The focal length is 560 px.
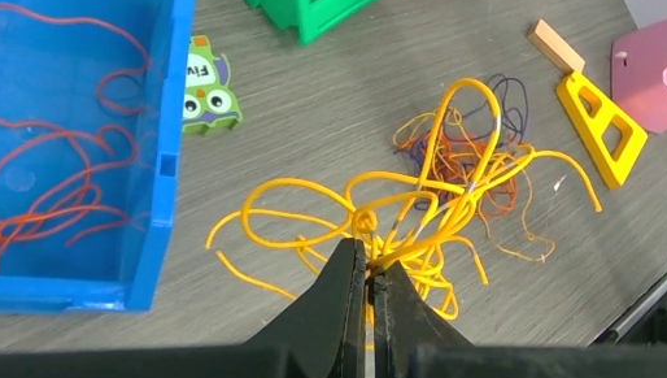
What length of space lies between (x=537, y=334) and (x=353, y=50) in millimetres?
309

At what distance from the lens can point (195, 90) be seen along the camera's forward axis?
0.40 meters

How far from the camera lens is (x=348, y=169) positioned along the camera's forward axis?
0.46m

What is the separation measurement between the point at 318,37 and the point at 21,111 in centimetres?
23.3

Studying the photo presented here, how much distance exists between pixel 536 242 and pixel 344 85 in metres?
0.24

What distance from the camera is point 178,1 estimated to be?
12.32 inches

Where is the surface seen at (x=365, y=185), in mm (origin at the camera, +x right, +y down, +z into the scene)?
(27, -3, 465)

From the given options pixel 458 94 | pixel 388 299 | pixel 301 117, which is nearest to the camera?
pixel 388 299

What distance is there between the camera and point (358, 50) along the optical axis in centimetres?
50.1

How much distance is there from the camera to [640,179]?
24.86 inches

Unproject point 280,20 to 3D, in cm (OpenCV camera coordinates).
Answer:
(-4.0, -13.2, 44.5)

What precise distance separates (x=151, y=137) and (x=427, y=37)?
1.046 feet

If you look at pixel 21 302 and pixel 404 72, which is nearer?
pixel 21 302

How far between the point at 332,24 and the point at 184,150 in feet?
0.50

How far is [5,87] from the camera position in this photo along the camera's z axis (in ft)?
1.21

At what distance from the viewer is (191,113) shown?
398 millimetres

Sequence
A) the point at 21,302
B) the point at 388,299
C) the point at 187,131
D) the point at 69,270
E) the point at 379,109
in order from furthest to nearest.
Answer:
the point at 379,109 > the point at 187,131 > the point at 69,270 > the point at 21,302 > the point at 388,299

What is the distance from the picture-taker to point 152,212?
27.7cm

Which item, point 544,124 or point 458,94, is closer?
point 458,94

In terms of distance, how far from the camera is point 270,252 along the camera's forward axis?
416mm

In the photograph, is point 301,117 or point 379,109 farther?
point 379,109

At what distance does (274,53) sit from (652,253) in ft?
1.54

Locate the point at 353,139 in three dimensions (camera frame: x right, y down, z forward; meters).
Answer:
(0.018, -0.041, 0.472)
